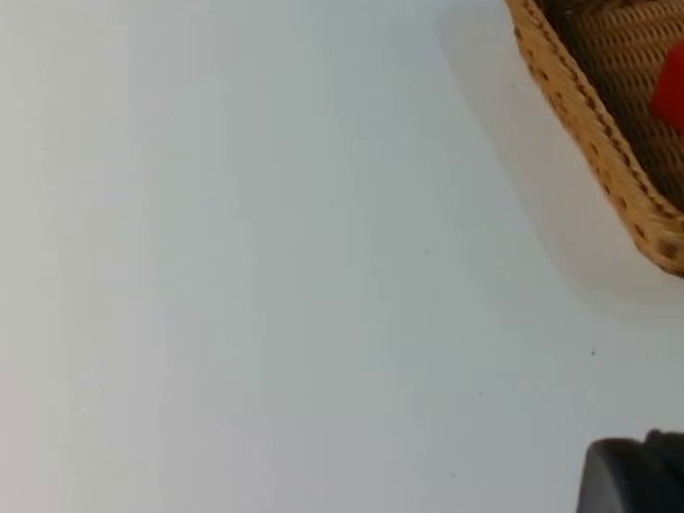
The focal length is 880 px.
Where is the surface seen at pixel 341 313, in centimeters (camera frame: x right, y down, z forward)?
(0.0, 3.2, 49.0)

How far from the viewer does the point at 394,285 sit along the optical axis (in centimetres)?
50.2

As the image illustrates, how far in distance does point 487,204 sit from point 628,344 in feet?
0.396

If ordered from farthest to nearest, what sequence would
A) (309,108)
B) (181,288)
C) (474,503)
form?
(309,108), (181,288), (474,503)

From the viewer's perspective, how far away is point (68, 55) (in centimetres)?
65.3

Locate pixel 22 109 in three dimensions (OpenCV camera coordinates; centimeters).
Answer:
(-22.3, -10.2, 61.2)

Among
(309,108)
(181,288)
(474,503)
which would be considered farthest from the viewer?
(309,108)

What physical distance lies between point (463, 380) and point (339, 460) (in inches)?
3.10

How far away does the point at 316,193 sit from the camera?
55.2cm

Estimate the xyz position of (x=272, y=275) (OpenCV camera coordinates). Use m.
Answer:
(-0.040, 0.011, 0.508)

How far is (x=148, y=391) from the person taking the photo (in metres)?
0.459

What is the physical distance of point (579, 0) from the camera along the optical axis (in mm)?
661

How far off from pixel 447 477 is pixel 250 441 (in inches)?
3.84

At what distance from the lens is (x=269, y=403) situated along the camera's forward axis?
45.3 cm

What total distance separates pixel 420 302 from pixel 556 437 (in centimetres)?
10.4

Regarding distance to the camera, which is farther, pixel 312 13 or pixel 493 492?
pixel 312 13

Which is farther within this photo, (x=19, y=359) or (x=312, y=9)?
(x=312, y=9)

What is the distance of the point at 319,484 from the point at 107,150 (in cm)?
28.0

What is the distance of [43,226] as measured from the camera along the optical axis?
53.7cm

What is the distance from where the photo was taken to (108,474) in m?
0.429

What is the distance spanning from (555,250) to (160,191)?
0.245m

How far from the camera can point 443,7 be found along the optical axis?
68.1 centimetres
